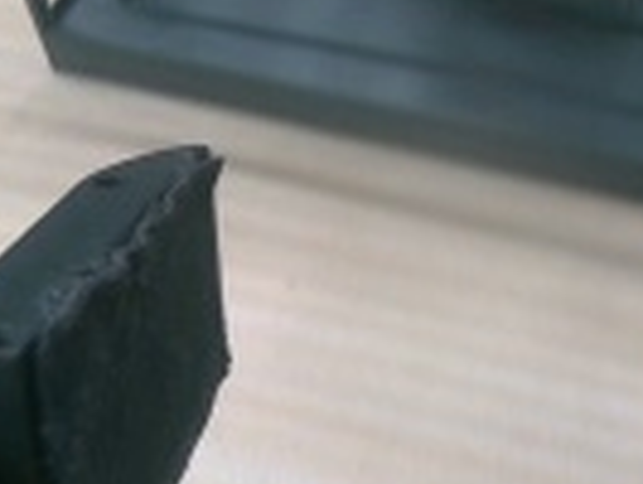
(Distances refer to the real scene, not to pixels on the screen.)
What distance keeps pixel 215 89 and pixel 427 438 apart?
113 mm

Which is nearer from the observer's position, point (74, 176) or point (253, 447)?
point (253, 447)

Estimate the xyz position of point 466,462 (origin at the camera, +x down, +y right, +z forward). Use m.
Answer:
(0.041, 0.027, 0.198)

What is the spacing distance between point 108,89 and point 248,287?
0.09 metres

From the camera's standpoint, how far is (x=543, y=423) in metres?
0.20

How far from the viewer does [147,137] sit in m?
0.28

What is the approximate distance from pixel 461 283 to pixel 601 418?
4.4cm

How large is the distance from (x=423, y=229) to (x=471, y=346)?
35mm

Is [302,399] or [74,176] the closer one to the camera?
[302,399]

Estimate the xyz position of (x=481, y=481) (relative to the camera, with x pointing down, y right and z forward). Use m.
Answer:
(0.044, 0.030, 0.195)

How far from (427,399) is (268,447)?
0.03 meters

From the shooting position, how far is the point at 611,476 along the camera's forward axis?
0.19 m

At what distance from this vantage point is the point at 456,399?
208mm

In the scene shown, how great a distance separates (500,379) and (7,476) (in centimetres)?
14.9

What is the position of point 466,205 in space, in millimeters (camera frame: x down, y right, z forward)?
(-8, 34, 242)

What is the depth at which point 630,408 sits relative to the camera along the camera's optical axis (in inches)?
7.86

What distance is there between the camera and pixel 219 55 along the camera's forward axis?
26.8cm

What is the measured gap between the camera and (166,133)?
27.4cm

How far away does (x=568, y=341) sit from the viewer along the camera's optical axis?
212 millimetres

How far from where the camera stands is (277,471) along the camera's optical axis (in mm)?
204

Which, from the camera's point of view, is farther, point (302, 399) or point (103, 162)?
point (103, 162)
